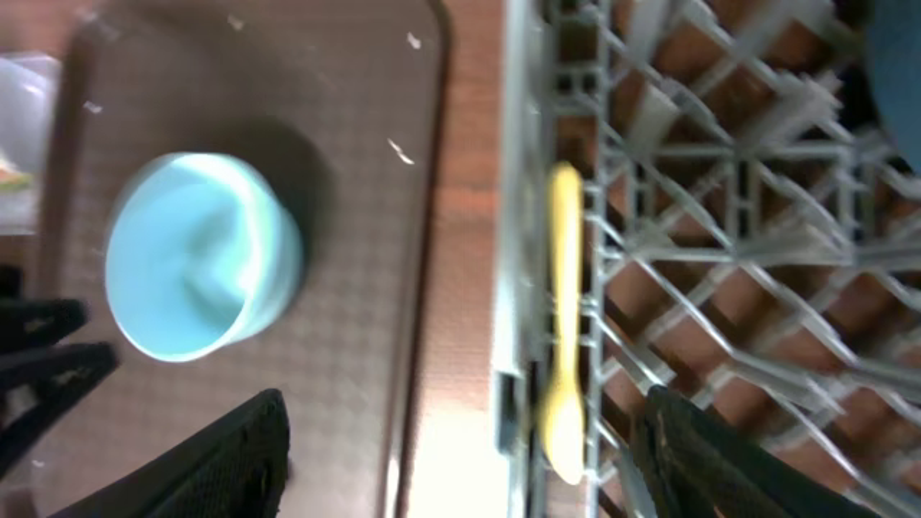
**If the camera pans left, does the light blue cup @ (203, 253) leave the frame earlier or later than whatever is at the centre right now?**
Later.

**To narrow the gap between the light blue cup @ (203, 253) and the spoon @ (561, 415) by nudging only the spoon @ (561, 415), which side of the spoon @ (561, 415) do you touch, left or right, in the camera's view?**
Right.

